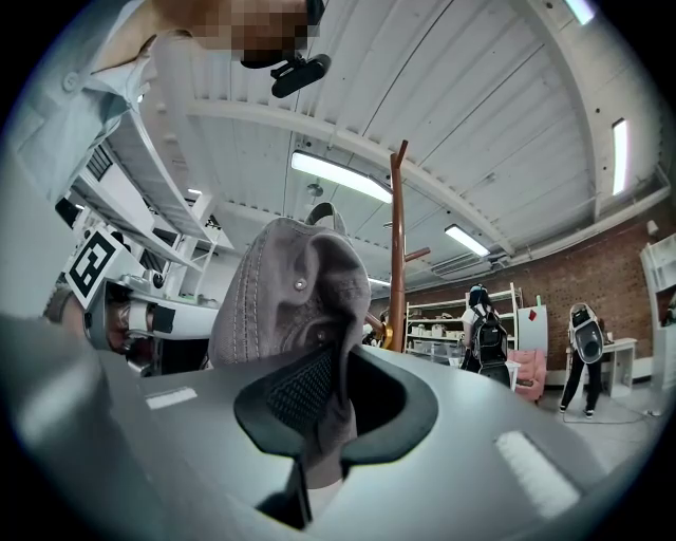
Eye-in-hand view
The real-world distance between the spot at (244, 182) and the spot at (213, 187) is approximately 0.6 metres.
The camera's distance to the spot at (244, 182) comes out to 2.2 metres.
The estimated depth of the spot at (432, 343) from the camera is 3.2 metres.
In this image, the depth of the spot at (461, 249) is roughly 3.0 metres.
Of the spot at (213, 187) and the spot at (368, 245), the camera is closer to the spot at (213, 187).
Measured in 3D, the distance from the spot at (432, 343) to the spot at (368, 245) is 2.8 metres.
